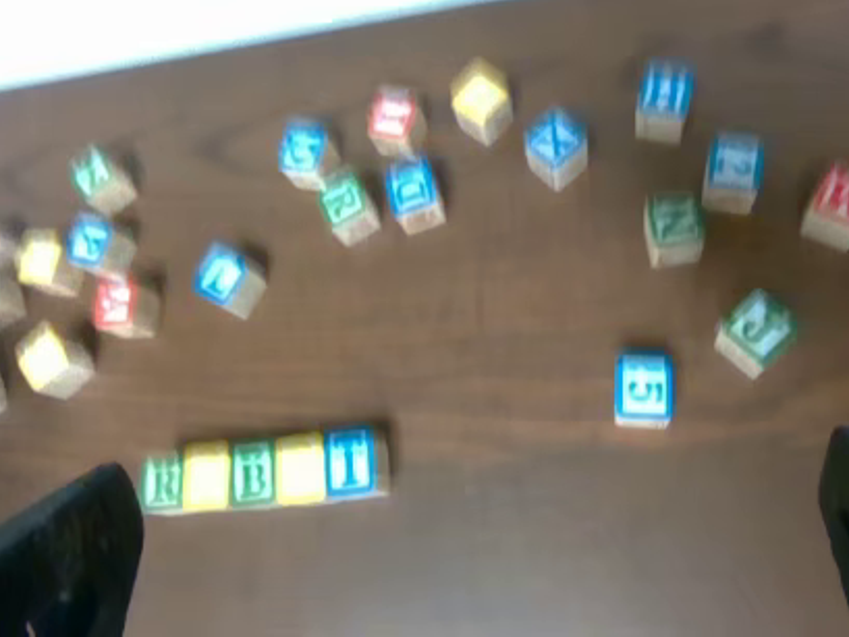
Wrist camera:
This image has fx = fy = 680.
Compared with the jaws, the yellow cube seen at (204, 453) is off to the left.
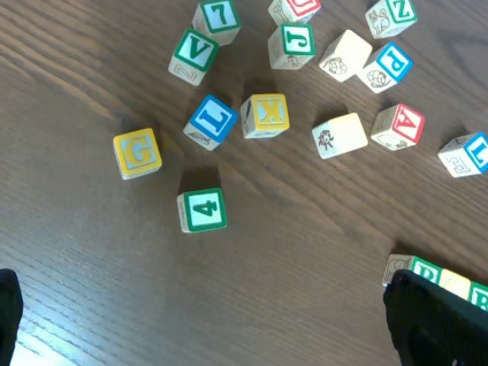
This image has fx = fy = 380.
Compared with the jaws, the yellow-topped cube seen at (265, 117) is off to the right.
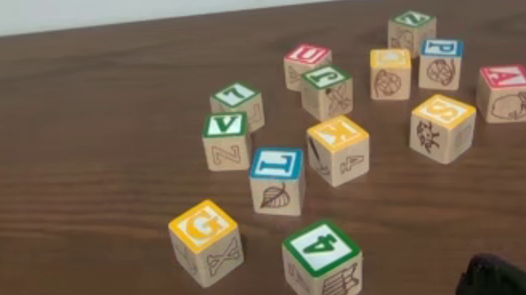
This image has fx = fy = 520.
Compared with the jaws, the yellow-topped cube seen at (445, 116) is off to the right.
